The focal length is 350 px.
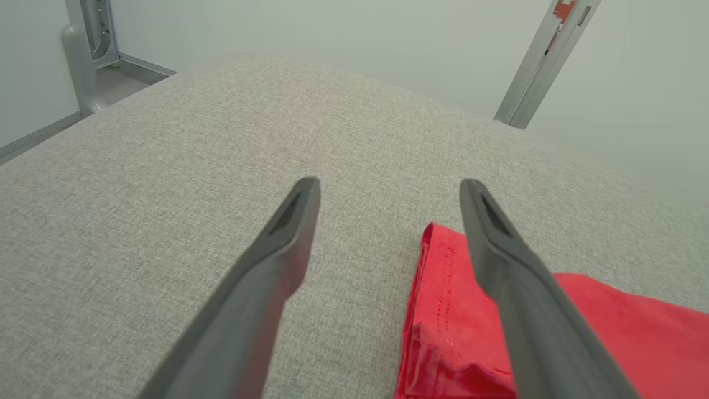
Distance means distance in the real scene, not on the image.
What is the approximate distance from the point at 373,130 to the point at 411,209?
0.107 m

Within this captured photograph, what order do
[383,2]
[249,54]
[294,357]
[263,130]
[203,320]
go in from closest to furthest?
[203,320], [294,357], [263,130], [249,54], [383,2]

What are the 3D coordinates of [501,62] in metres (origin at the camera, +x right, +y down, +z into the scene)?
(0.292, -0.273, 0.655)

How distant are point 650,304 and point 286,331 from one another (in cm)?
23.3

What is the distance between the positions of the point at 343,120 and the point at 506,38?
1.568 feet

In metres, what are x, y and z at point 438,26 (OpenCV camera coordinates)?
(0.165, -0.341, 0.651)

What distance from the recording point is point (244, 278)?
0.074 metres

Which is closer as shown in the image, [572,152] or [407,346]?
[407,346]

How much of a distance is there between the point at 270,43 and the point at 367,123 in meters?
0.557

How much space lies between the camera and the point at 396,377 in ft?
0.594

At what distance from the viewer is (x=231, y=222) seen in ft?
0.748

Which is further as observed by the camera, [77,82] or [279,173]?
[77,82]

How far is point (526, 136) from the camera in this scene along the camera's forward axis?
1.340ft

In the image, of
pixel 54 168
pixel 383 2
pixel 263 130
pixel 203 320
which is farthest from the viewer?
pixel 383 2

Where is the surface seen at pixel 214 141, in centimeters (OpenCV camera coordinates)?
(-11.1, -4.6, 28.3)

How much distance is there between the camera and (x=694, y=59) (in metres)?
0.545

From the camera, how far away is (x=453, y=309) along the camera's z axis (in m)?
0.185

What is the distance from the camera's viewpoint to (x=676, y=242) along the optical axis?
29.8 cm

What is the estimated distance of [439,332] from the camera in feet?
0.555

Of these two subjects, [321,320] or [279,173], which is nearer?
[321,320]

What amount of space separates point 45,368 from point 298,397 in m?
0.112

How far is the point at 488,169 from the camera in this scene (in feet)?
1.054

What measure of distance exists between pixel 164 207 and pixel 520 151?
13.20 inches
